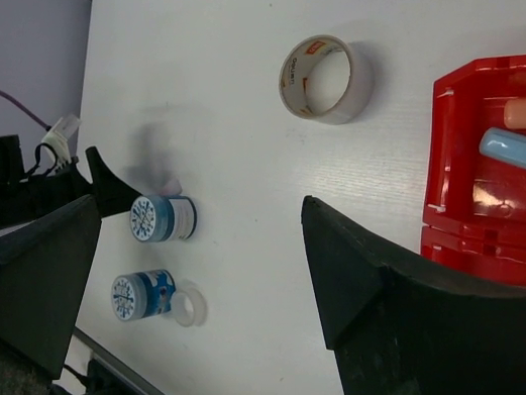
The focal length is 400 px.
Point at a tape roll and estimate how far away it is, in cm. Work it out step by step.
Pixel: (299, 66)
Opposite edges: (282, 65), (370, 94)
Size in pixels = √((370 - 282)² + (94 - 65)²) = 93 px
Real size ≈ 9.4 cm
Distance = focal length × real size / size in pixels = 400 × 9.4 / 93 = 40.4 cm
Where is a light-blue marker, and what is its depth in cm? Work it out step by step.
Pixel: (507, 146)
Opposite edges: (503, 160), (512, 132)
Size in pixels = √((512 - 503)² + (160 - 132)²) = 29 px
Real size ≈ 2.2 cm
Distance = focal length × real size / size in pixels = 400 × 2.2 / 29 = 30.3 cm
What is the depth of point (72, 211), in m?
0.123
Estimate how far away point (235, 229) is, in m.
0.507
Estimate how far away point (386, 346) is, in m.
0.076
